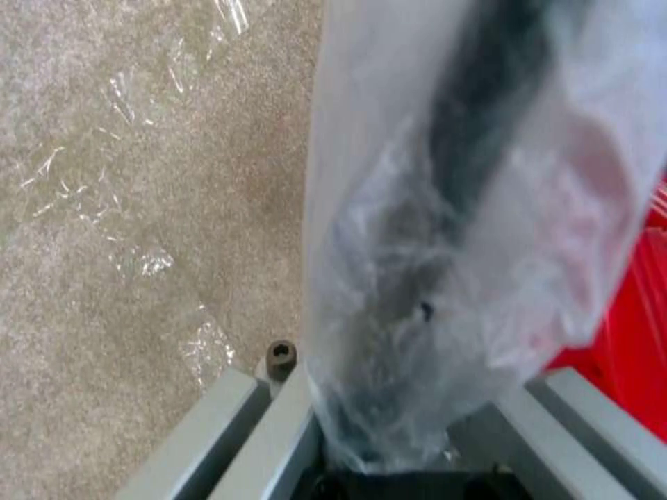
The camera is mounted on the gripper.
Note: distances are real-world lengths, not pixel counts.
Input: What is the distance between pixel (56, 164) and pixel (199, 286), measured point to point?
Output: 14.5 centimeters
Input: From the camera, how far is pixel (56, 164)?
Output: 29.2 centimeters
Input: Compute the depth of pixel (44, 298) in camera coordinates.
Output: 29.6 centimeters
Input: 40 centimeters — is pixel (203, 226) closer than that to the camera?
Output: Yes
